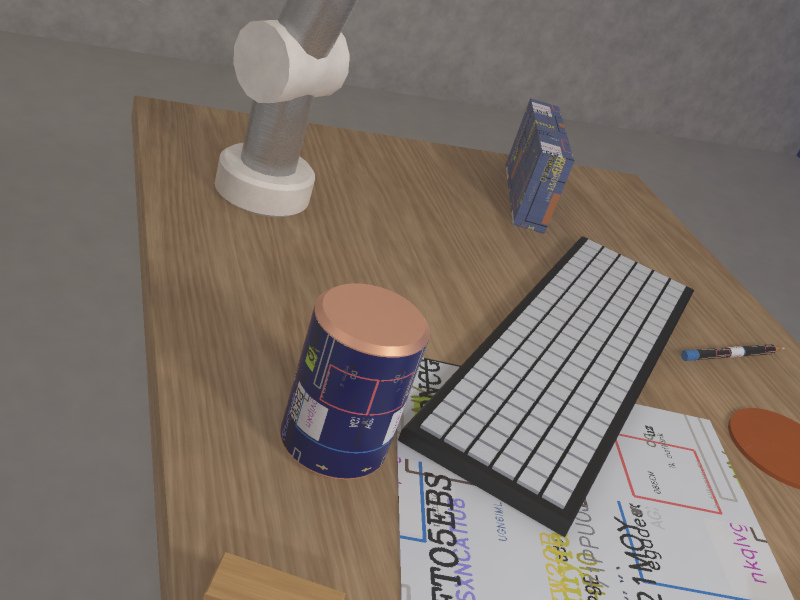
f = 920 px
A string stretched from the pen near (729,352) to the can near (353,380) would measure 0.47 metres.
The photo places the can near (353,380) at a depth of 0.55 metres.
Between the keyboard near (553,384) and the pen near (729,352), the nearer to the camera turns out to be the keyboard.
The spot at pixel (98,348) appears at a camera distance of 1.70 metres.
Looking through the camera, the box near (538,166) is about 0.96 metres away.
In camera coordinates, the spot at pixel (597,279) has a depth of 0.90 metres.
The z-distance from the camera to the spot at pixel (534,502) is 0.61 metres.
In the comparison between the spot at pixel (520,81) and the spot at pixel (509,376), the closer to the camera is the spot at pixel (509,376).
